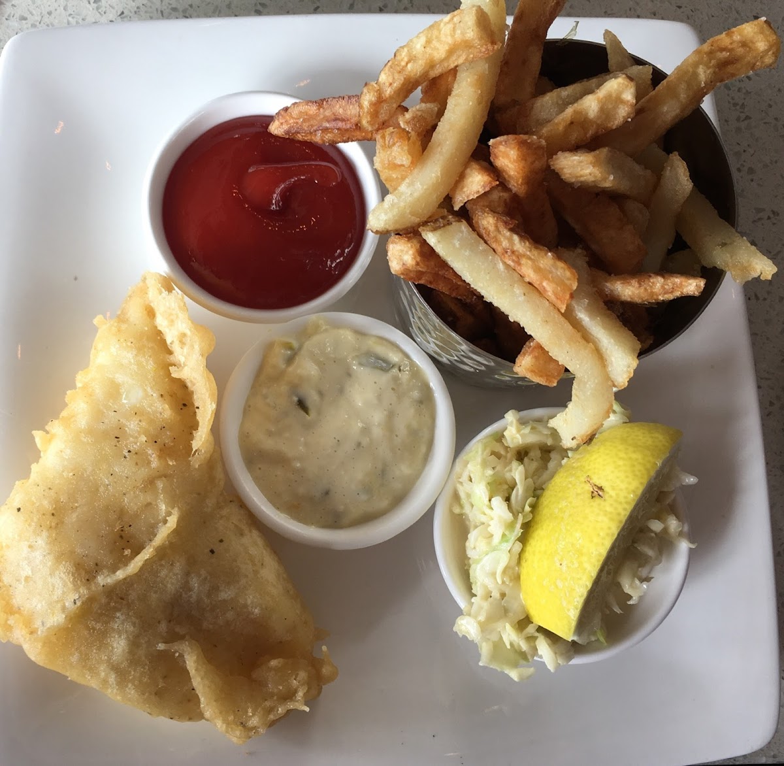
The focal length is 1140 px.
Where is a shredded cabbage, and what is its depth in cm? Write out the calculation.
Pixel: (500, 546)
Edges: (514, 678), (545, 421)
Size in pixels = sqrt((545 - 514)**2 + (678 - 421)**2) = 259 px
True size ~ 6.8 cm
Distance = focal length * true size / size in pixels = 1140 * 6.8 / 259 = 29.9 cm
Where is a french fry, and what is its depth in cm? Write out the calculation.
Pixel: (533, 321)
Edges: (443, 218), (605, 417)
Size in pixels = sqrt((605 - 443)**2 + (417 - 218)**2) = 257 px
True size ~ 5.7 cm
Distance = focal length * true size / size in pixels = 1140 * 5.7 / 257 = 25.3 cm
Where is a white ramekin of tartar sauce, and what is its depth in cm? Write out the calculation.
Pixel: (337, 429)
Edges: (262, 331), (410, 523)
Size in pixels = sqrt((410 - 262)**2 + (523 - 331)**2) = 242 px
True size ~ 6.5 cm
Distance = focal length * true size / size in pixels = 1140 * 6.5 / 242 = 30.6 cm
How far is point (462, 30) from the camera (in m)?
0.244
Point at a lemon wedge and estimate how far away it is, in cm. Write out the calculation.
Pixel: (590, 525)
Edges: (538, 623), (643, 423)
Size in pixels = sqrt((643 - 538)**2 + (623 - 423)**2) = 226 px
True size ~ 5.7 cm
Distance = focal length * true size / size in pixels = 1140 * 5.7 / 226 = 28.8 cm
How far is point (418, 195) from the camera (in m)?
0.252
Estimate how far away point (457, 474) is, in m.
0.311
